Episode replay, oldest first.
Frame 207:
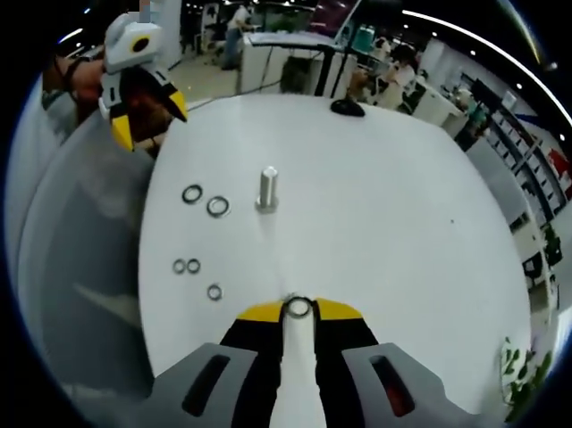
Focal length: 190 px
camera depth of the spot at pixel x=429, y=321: 8 inches
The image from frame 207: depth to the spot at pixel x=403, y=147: 17 inches
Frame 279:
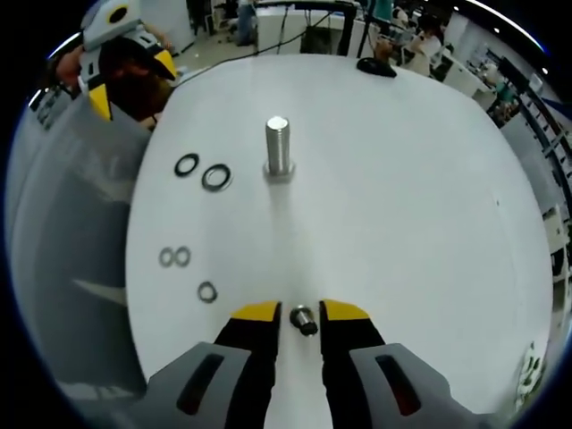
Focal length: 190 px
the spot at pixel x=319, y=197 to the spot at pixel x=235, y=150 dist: 4 inches
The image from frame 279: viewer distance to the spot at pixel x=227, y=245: 6 inches
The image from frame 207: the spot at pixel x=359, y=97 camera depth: 71 inches
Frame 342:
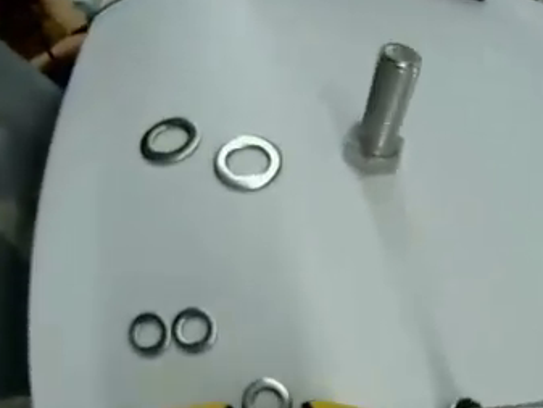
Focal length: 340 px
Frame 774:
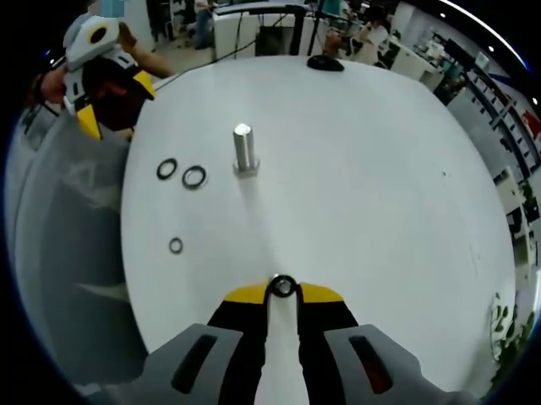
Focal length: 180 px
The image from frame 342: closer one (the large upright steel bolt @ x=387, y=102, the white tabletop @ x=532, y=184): the large upright steel bolt
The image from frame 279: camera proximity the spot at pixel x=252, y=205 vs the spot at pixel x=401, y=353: the spot at pixel x=401, y=353
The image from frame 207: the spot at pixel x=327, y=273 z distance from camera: 9 inches
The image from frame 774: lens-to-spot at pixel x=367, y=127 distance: 11 inches
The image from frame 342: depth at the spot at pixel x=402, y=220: 6 inches
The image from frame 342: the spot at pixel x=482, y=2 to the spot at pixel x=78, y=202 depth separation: 8 inches
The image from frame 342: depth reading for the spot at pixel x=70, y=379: 5 inches
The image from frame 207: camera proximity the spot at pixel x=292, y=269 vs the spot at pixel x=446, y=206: the spot at pixel x=292, y=269
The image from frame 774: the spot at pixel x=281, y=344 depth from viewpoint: 6 inches
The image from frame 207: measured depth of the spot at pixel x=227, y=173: 11 inches
